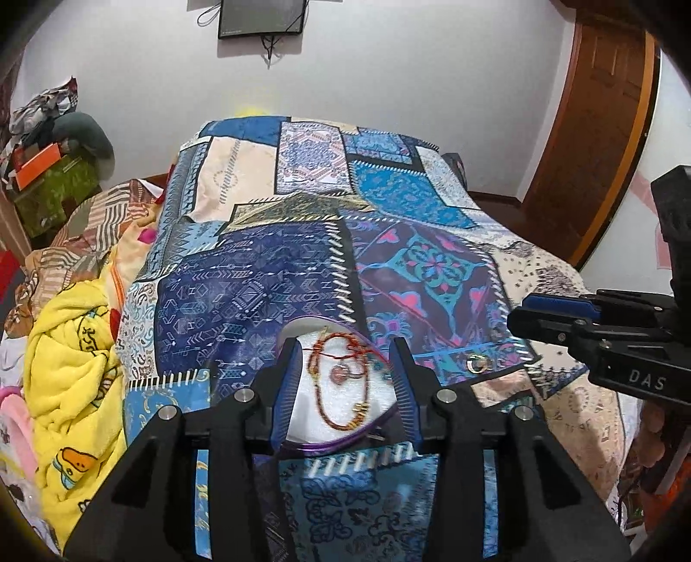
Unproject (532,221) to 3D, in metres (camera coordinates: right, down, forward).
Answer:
(1.520, -0.464, 1.755)

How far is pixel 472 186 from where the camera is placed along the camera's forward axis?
1.770 metres

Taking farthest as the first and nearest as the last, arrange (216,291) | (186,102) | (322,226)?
(186,102)
(322,226)
(216,291)

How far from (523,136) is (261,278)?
2.181 m

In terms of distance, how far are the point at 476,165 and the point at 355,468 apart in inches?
78.37

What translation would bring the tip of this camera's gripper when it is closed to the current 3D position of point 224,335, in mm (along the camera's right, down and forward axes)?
(-101, 12, 70)

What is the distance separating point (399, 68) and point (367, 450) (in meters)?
1.562

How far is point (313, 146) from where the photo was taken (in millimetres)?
609

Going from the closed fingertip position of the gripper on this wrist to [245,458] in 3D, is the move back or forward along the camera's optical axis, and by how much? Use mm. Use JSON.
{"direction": "back", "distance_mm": 78}

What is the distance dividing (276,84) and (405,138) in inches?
31.61

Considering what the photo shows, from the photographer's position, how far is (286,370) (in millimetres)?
95

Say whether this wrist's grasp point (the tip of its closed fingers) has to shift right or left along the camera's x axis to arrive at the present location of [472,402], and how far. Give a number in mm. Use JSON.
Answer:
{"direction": "right", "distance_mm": 41}

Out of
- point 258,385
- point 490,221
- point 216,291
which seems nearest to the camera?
point 258,385

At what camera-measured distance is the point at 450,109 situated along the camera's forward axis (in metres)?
1.288

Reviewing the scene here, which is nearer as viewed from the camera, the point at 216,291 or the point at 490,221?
the point at 216,291

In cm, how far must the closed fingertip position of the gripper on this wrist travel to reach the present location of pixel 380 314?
12.2

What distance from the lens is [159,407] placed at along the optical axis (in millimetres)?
186

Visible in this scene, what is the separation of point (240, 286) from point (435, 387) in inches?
7.99

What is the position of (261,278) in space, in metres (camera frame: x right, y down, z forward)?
(-0.082, 0.000, 0.246)

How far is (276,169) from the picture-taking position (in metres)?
0.546

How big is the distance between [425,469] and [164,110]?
1.599 metres

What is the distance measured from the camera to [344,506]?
0.407ft

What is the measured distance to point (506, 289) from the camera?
0.991 feet

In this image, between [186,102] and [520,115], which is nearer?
[186,102]

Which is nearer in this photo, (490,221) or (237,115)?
(490,221)

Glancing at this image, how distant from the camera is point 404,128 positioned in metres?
1.353

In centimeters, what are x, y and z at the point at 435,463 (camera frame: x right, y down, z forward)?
(6.6, 13.7, 15.4)
